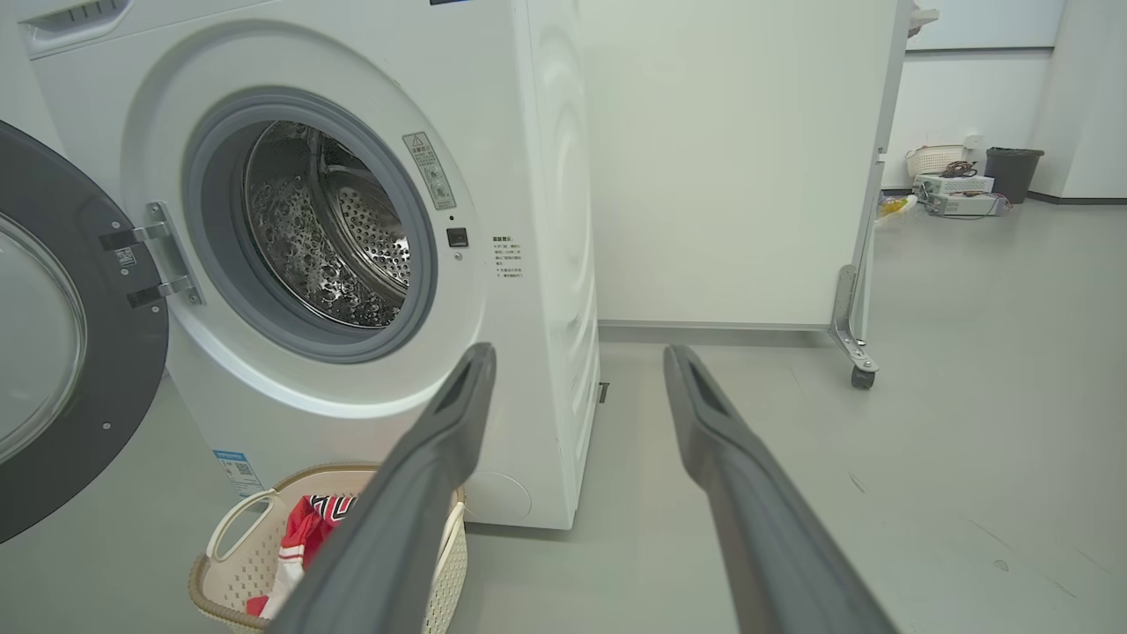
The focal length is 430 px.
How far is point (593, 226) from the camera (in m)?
1.00
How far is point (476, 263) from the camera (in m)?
0.45
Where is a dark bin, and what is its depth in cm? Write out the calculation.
Position in the image: (1012, 168)
Edge pixels: (985, 172), (1032, 177)
Size in pixels = √((1032 - 985)² + (177 - 172)²) = 47 px
Actual size ≈ 21.7 cm
Distance from the camera = focal length · actual size / size in pixels = 430 · 21.7 / 47 = 198.5 cm
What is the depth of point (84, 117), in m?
0.43
